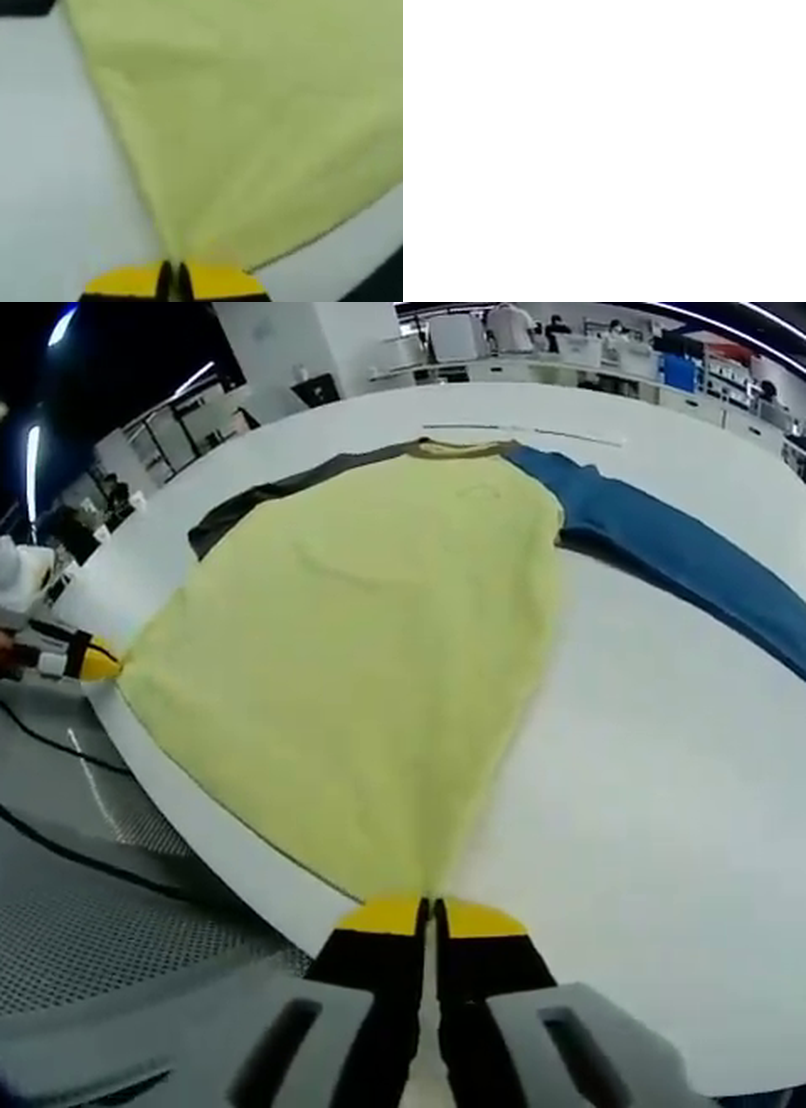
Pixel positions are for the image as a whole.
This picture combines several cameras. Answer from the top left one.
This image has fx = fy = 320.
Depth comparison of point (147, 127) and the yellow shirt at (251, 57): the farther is the yellow shirt at (251, 57).
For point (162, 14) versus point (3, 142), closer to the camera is point (3, 142).
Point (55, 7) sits 15.7 centimetres from the camera.
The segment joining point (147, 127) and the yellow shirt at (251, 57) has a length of 6.9 centimetres.
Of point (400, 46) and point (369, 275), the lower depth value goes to point (369, 275).
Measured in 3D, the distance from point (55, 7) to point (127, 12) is 4.3 centimetres.
